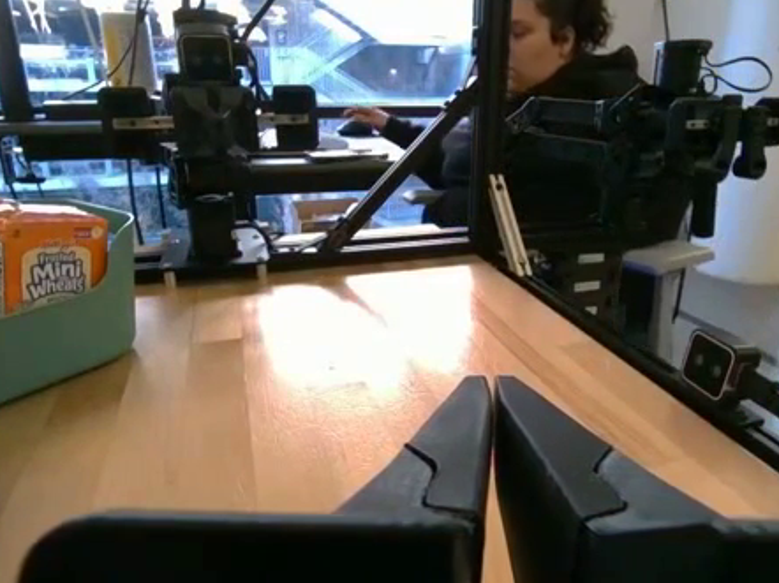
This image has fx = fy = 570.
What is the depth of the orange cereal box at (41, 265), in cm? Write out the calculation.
True span: about 7.7 cm
Opposite edges: (41, 205), (41, 305)
Apparent span = 305 - 205 = 100 px
Depth = focal length * true span / apparent span = 570 * 7.7 / 100 = 43.9 cm
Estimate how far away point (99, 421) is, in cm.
41.1
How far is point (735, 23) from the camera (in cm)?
300.7
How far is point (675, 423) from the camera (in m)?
0.433
